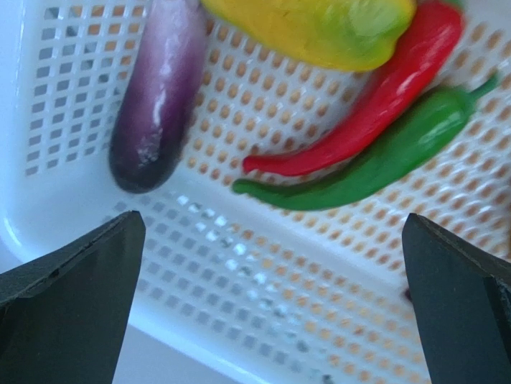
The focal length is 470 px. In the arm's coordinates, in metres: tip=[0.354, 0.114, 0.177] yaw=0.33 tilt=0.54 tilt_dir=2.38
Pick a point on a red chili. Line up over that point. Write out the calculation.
Red chili: pixel (371, 110)
Spot straight below the gripper: (344, 102)
Offset right in the image ~ 0.020 m
Offset up in the image ~ 0.005 m
Image right, in the arm's axes = (cos(yaw), sin(yaw)) = (cos(0.33), sin(0.33)) = (0.946, 0.324)
Image up, in the arm's axes = (-sin(yaw), cos(yaw)) = (-0.324, 0.946)
Move = offset right * image right + offset up * image up = 0.020 * (0.946, 0.324) + 0.005 * (-0.324, 0.946) = (0.017, 0.011) m
New position = tip + move = (0.354, 0.114) + (0.017, 0.011) = (0.371, 0.125) m
Length of the move = sqrt(0.017**2 + 0.011**2) = 0.02025 m
Already lined up (within 0.02 m)? 0.02025 >= 0.02, so no
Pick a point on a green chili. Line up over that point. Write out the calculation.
Green chili: pixel (382, 159)
Spot straight below the gripper: (344, 102)
Offset right in the image ~ 0.028 m
Offset up in the image ~ -0.024 m
Image right, in the arm's axes = (cos(yaw), sin(yaw)) = (cos(0.33), sin(0.33)) = (0.946, 0.324)
Image up, in the arm's axes = (-sin(yaw), cos(yaw)) = (-0.324, 0.946)
Move = offset right * image right + offset up * image up = 0.028 * (0.946, 0.324) + (-0.024) * (-0.324, 0.946) = (0.034, -0.014) m
New position = tip + move = (0.354, 0.114) + (0.034, -0.014) = (0.388, 0.100) m
Length of the move = sqrt(0.034**2 + (-0.014)**2) = 0.037 m
Already lined up (within 0.02 m)? 0.037 >= 0.02, so no
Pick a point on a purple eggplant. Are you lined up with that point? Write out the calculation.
Purple eggplant: pixel (161, 83)
Spot straight below the gripper: (344, 102)
Offset right in the image ~ -0.100 m
Offset up in the image ~ 0.014 m
Image right, in the arm's axes = (cos(yaw), sin(yaw)) = (cos(0.33), sin(0.33)) = (0.946, 0.324)
Image up, in the arm's axes = (-sin(yaw), cos(yaw)) = (-0.324, 0.946)
Move = offset right * image right + offset up * image up = -0.100 * (0.946, 0.324) + 0.014 * (-0.324, 0.946) = (-0.099, -0.019) m
New position = tip + move = (0.354, 0.114) + (-0.099, -0.019) = (0.255, 0.095) m
Length of the move = sqrt((-0.099)**2 + (-0.019)**2) = 0.101 m
Lined up (within 0.02 m)? 0.101 >= 0.02, so no
